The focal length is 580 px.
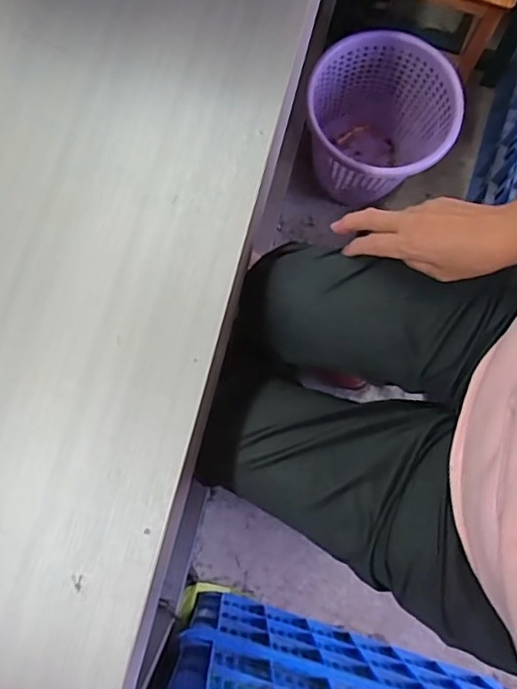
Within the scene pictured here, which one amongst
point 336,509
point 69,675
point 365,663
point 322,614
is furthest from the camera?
point 322,614

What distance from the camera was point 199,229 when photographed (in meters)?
0.482

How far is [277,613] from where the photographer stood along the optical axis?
3.579 feet

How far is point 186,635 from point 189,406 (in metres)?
0.502

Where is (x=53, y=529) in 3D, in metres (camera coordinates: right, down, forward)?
(-0.152, 0.134, 0.441)

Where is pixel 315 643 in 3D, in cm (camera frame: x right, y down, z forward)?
(8.7, 47.1, 98.5)

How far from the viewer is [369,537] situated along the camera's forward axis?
21.38 inches

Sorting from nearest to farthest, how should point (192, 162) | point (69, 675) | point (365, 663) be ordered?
point (69, 675), point (192, 162), point (365, 663)

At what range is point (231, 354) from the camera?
63.4 cm

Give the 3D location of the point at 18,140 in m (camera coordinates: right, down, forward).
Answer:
(-0.208, -0.178, 0.482)

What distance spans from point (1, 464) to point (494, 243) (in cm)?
43.1

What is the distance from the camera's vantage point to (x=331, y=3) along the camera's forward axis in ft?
3.389

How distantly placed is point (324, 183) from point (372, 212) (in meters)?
0.725

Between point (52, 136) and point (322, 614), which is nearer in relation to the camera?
point (52, 136)

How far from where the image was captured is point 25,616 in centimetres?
42.8

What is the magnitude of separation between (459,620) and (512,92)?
1.091 metres

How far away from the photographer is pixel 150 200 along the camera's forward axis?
48.6 cm

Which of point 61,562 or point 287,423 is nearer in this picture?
point 61,562

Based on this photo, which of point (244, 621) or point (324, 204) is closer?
point (244, 621)

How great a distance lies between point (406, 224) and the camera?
51.4cm

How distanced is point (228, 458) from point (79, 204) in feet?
0.981

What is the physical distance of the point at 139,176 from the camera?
49.0 centimetres

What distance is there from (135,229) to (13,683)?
0.342 metres
